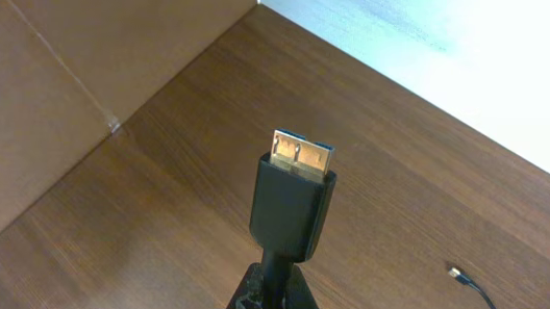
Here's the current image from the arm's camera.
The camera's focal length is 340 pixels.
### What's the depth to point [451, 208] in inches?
22.3 inches.

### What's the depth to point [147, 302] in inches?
20.1 inches.

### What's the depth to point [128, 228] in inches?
22.1 inches.

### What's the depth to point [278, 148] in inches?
3.2 inches.

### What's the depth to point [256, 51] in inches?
28.3 inches.

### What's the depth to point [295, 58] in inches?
28.0 inches.

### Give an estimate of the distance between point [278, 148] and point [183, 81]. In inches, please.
25.6 inches.

